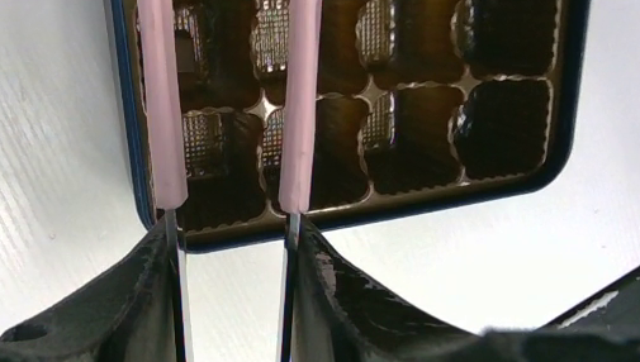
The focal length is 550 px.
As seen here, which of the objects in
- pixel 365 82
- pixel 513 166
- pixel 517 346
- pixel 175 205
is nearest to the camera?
pixel 517 346

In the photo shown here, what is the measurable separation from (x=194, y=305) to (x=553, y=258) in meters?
0.214

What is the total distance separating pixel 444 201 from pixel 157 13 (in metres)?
0.157

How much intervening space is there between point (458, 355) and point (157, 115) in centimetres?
9.0

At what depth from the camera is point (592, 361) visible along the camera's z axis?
36mm

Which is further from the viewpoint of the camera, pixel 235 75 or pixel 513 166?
pixel 513 166

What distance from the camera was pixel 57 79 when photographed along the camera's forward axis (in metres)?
0.213

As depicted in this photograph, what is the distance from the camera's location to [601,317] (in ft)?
1.221

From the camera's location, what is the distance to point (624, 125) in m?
0.343

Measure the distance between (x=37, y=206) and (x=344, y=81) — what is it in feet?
0.458

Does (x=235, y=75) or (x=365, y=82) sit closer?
(x=235, y=75)

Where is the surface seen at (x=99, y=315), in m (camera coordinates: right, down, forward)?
(-0.033, 0.020, 0.078)

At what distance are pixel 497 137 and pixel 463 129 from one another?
0.015m

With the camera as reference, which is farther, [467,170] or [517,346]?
[467,170]

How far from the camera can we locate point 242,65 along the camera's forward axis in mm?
203

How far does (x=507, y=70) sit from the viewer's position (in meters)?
0.238

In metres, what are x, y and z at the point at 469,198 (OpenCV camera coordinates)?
(0.061, 0.007, 0.239)

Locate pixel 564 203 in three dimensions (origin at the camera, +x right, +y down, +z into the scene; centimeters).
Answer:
(13.9, 1.2, 33.9)

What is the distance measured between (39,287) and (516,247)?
0.256 meters

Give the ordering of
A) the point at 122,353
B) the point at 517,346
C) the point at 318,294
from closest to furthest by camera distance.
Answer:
the point at 517,346 < the point at 122,353 < the point at 318,294

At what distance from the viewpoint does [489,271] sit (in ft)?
1.078

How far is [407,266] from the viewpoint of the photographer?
1.002ft

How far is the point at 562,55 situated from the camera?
0.234m
